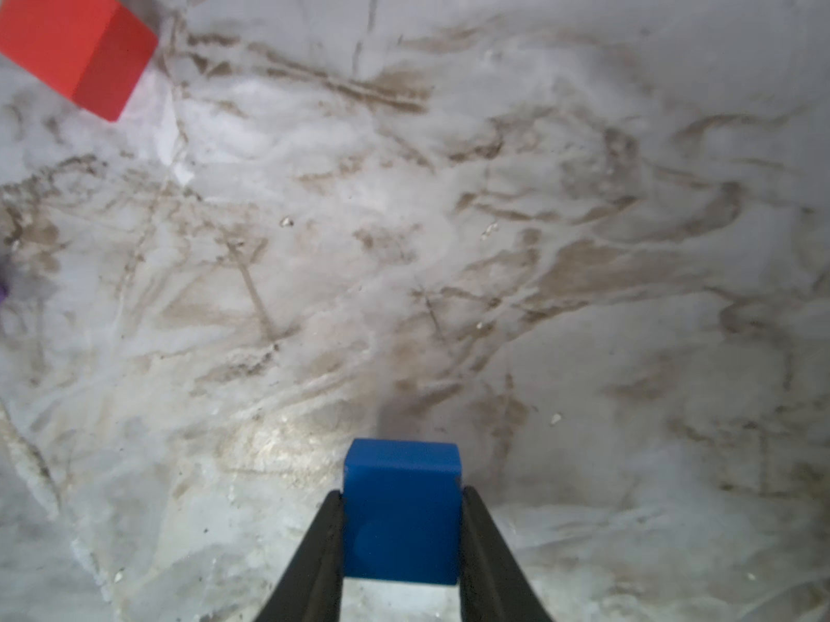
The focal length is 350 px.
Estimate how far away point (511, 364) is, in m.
0.11
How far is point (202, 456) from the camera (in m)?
0.12
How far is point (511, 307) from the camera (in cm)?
10.9
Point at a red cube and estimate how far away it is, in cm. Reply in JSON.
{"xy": [82, 44], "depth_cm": 9.7}
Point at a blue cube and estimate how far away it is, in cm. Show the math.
Pixel: (400, 476)
Opposite edges: (345, 508), (460, 514)
Size in pixels = √((460 − 345)² + (514 − 508)²) = 115 px
Physical size ≈ 2.8 cm
Depth = focal length × physical size / size in pixels = 350 × 2.8 / 115 = 8.5 cm
